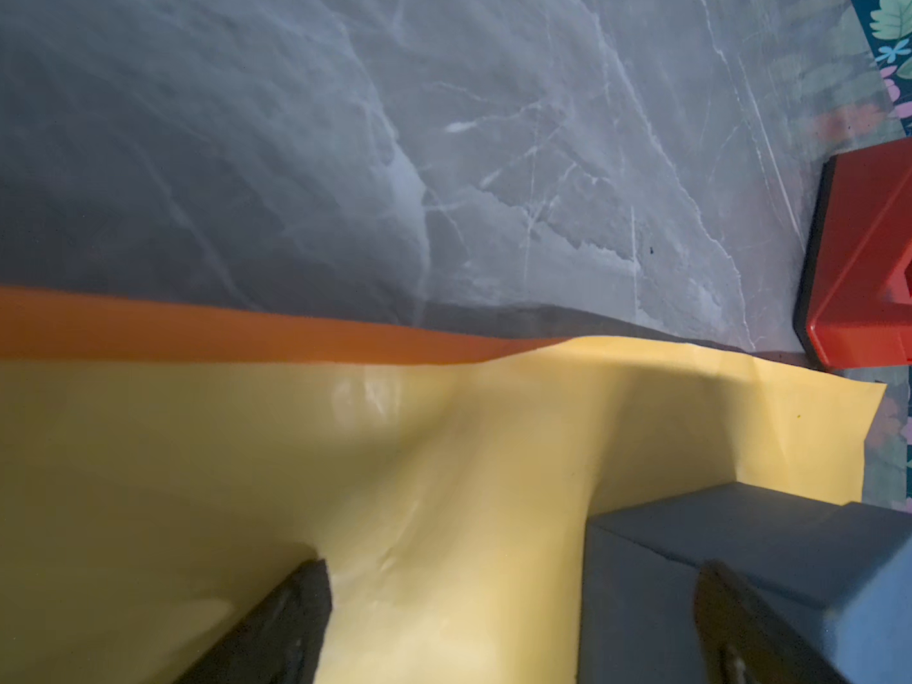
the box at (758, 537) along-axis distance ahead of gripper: 3.9 centimeters
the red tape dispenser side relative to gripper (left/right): right
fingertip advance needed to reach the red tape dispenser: 21.0 centimeters
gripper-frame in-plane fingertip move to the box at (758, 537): right: 8.3 centimeters, down: 3.2 centimeters
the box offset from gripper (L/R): right: 8.3 centimeters
